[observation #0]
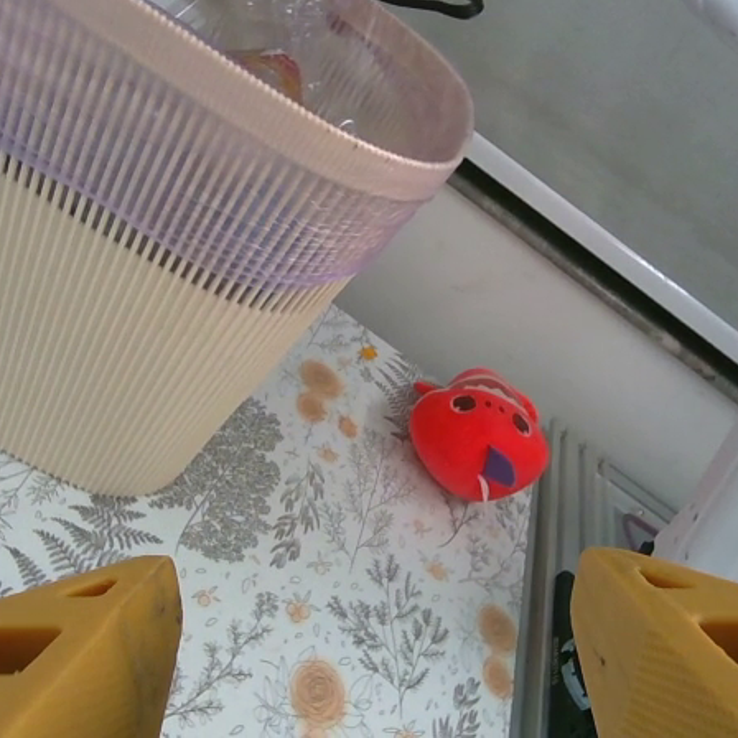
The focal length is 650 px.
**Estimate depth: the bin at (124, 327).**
12.6 in

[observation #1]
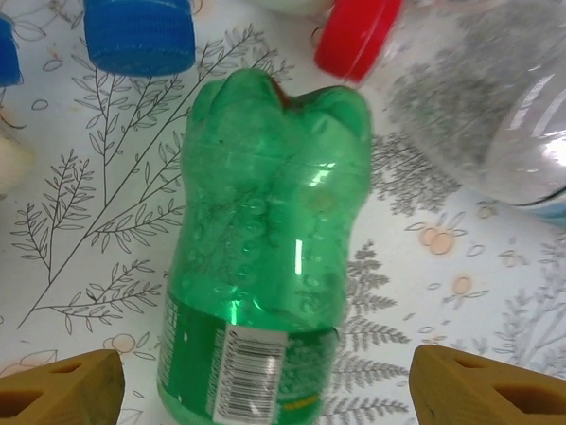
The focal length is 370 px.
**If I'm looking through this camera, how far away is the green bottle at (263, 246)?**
4.1 in

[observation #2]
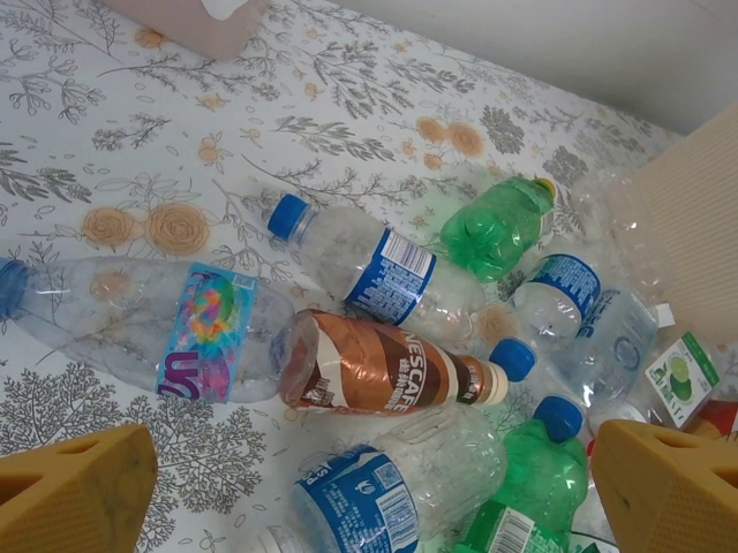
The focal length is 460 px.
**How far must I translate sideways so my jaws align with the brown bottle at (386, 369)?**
Right by 0.4 in

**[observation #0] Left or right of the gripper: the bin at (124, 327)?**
Left

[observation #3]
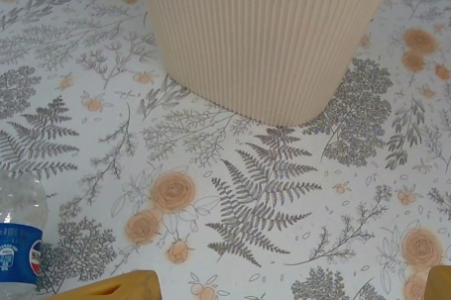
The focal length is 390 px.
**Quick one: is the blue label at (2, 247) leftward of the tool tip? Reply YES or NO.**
YES

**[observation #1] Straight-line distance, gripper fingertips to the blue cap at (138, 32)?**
3.8 in

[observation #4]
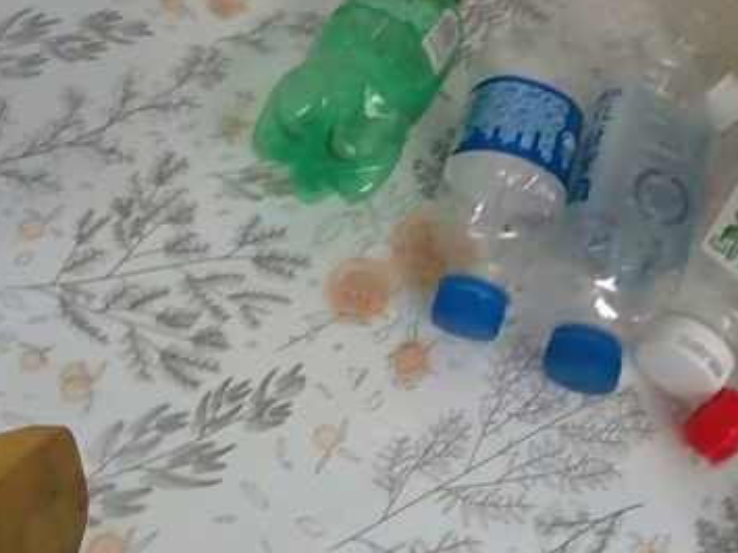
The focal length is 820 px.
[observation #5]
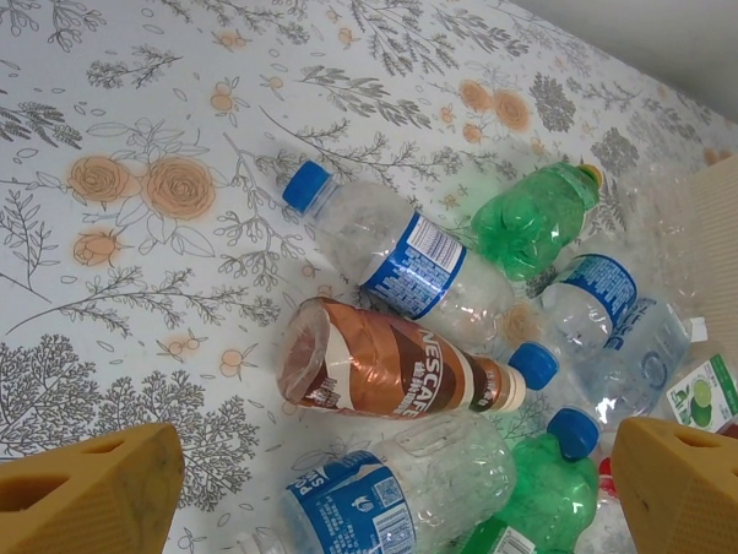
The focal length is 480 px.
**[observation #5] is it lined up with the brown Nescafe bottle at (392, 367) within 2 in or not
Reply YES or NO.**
NO

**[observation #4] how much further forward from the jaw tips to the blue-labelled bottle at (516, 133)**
10.2 in

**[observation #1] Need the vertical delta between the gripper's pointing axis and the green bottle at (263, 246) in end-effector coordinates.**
Up by 0.9 in

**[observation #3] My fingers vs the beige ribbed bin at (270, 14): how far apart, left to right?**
Left by 0.6 in

